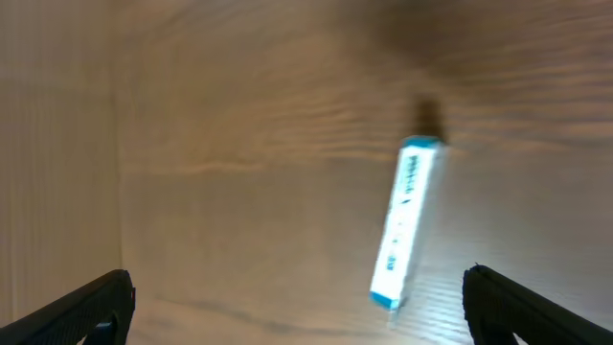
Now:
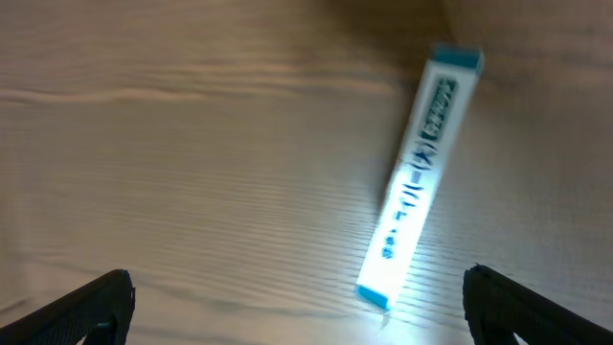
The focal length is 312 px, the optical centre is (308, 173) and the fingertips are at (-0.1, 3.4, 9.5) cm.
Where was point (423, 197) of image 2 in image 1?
[408, 230]
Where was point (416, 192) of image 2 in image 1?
[403, 226]
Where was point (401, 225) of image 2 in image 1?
[397, 248]
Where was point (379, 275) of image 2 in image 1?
[386, 283]
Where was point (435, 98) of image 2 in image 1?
[408, 167]
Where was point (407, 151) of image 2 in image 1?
[394, 201]
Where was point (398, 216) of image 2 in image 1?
[394, 242]
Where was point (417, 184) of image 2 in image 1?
[403, 221]
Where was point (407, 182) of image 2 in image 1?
[397, 220]
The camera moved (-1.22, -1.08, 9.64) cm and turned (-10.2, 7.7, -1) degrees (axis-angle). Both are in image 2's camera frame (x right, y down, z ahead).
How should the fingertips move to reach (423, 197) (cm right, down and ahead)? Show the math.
In image 1: (408, 230)
Lens distortion: small
With the camera's turn undone = (408, 230) rotated by (10.2, -7.7, 1) degrees = (362, 174)
Parallax in x = 362 - 423 = -61 px
Pixels from centre = 362 - 308 = 54 px
Depth = (focal length * move right - pixels from centre * move ahead) / parallax = (312 * (-1.22) - 54 * 9.64) / (-61) = (-380.64 - 520.56) / (-61) = -901.2 / (-61) = 14.8 cm
Right of the camera = (x - centre x) * depth / focal length = (423 - 308) * 14.8 / 312 = 5.5 cm
Down from the camera = (y - centre y) * depth / focal length = (197 - 173) * 14.8 / 312 = 1.1 cm
From the fingertips = (right, down, depth) - fingertips = (5.5, 1.1, 14.8) - (-0.1, 3.4, 9.5) = (5.6, -2.3, 5.3) cm
Between the fingers? no
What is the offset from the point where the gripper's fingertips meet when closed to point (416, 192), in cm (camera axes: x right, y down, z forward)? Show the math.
In image 1: (403, 226)
Lens distortion: small
With the camera's turn undone = (403, 226) rotated by (10.2, -7.7, 1) degrees = (357, 170)
Parallax in x = 357 - 416 = -59 px
Pixels from centre = 357 - 308 = 49 px
Depth = (focal length * move right - pixels from centre * move ahead) / parallax = (312 * (-1.22) - 49 * 9.64) / (-59) = (-380.64 - 472.36) / (-59) = -853 / (-59) = 14.5 cm
Right of the camera = (x - centre x) * depth / focal length = (416 - 308) * 14.5 / 312 = 5.0 cm
Down from the camera = (y - centre y) * depth / focal length = (192 - 173) * 14.5 / 312 = 0.9 cm
From the fingertips = (right, down, depth) - fingertips = (5.0, 0.9, 14.5) - (-0.1, 3.4, 9.5) = (5.1, -2.5, 5.0) cm
Between the fingers? no
